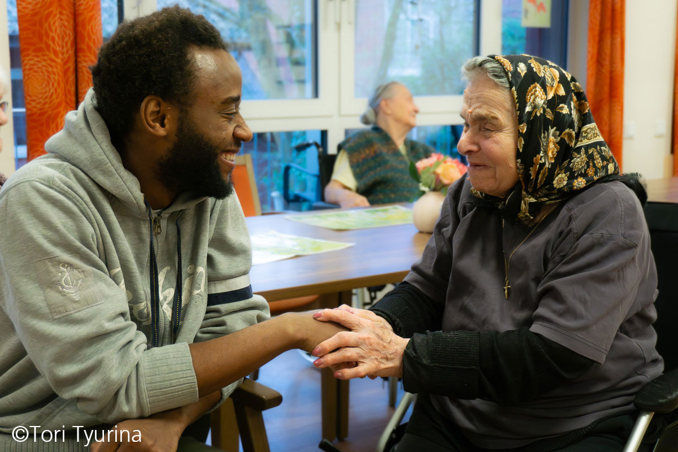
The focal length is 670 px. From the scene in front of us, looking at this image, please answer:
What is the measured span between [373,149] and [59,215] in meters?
2.68

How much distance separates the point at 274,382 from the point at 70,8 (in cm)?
192

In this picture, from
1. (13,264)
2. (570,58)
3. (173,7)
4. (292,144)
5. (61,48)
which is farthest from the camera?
(570,58)

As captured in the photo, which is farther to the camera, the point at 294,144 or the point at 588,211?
the point at 294,144

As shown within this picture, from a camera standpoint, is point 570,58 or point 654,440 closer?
point 654,440

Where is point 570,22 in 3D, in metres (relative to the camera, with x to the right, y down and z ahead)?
(1.72, -1.51, 4.96)

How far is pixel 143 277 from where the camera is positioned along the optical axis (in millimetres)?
1278

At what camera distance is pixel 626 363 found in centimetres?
134

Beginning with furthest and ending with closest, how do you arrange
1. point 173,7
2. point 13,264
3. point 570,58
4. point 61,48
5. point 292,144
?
point 570,58 > point 292,144 > point 61,48 > point 173,7 > point 13,264

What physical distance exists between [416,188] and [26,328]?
2.78m

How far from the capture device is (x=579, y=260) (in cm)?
128

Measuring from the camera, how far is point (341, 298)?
93.9 inches

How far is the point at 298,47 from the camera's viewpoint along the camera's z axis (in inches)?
160

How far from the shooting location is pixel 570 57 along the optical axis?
16.4ft

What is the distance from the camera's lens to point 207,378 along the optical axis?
120 centimetres

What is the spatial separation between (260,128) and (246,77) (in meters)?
0.31

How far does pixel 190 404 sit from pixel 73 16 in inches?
91.2

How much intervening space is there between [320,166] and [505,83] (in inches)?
95.5

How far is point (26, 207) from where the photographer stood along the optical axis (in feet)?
3.56

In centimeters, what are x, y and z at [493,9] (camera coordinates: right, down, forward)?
(106, -149, 458)

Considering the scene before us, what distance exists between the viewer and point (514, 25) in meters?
4.81

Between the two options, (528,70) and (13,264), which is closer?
(13,264)

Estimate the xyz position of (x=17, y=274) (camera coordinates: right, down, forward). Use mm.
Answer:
(-514, 78, 1064)
